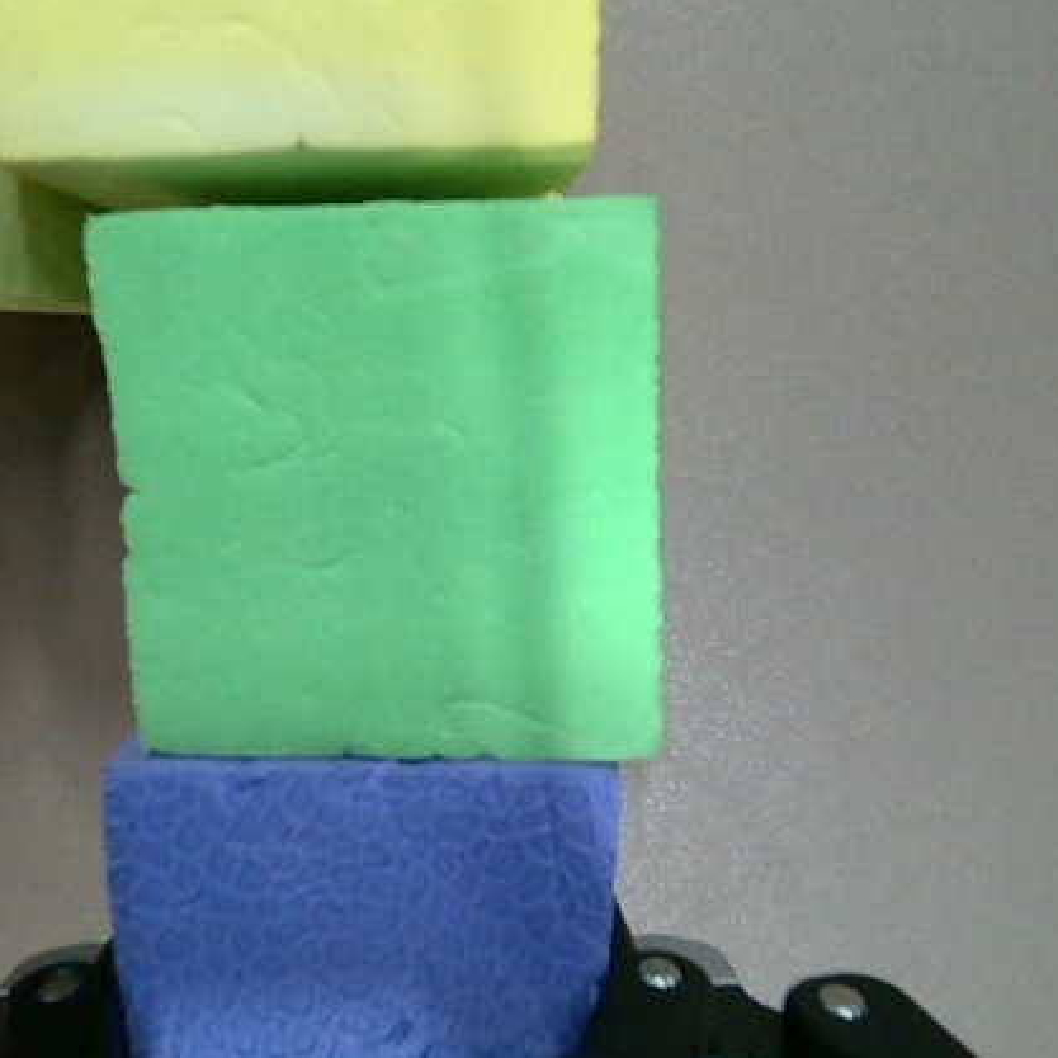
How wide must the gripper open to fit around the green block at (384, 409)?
The real width of the green block at (384, 409) is roughly 5.6 centimetres.

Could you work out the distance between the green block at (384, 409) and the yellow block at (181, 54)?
The Euclidean distance from the green block at (384, 409) to the yellow block at (181, 54) measures 4.1 centimetres.

